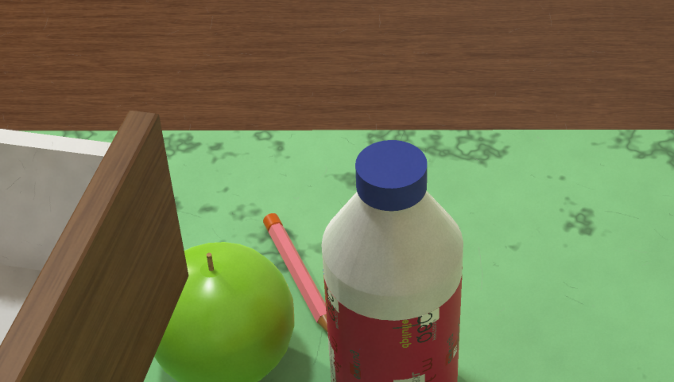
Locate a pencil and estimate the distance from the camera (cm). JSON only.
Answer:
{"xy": [296, 269], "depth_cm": 66.1}

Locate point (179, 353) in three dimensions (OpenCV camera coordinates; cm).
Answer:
(-7.5, 7.8, 57.4)

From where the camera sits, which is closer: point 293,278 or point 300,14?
point 293,278

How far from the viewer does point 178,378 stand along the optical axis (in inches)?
23.16

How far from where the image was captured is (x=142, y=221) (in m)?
0.453

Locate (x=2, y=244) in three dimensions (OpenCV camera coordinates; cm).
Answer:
(-14.3, 2.3, 51.6)

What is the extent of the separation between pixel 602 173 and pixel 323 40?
1.696 meters

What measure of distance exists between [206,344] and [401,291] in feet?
0.361

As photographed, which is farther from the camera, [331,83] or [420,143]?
[331,83]

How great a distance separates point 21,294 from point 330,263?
0.132 meters

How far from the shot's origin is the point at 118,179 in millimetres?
428

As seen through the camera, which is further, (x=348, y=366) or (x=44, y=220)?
(x=348, y=366)

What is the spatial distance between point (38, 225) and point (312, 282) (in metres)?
0.193

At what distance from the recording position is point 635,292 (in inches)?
25.63

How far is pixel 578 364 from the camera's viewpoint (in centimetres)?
61.7

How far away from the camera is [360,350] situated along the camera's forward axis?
543 millimetres

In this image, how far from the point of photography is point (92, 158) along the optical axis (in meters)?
0.466

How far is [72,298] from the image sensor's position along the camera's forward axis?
0.397 metres
